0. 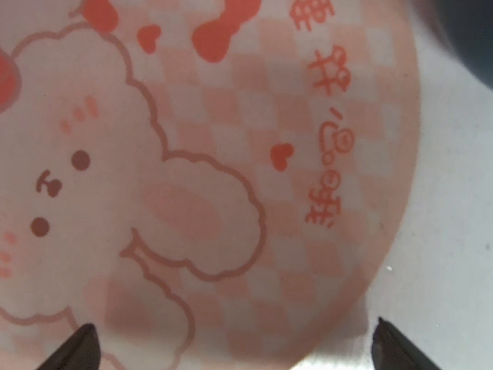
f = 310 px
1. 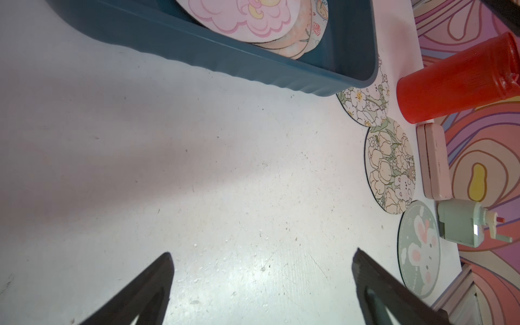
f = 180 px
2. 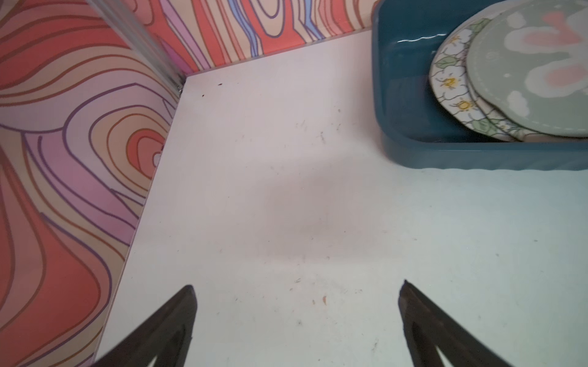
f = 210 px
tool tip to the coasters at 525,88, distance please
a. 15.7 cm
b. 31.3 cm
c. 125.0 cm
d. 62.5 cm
b
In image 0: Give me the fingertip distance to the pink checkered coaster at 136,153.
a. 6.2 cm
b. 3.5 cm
a
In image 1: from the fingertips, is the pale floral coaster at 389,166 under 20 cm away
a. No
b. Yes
a
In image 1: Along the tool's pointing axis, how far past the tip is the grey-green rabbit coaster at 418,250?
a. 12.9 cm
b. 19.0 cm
b
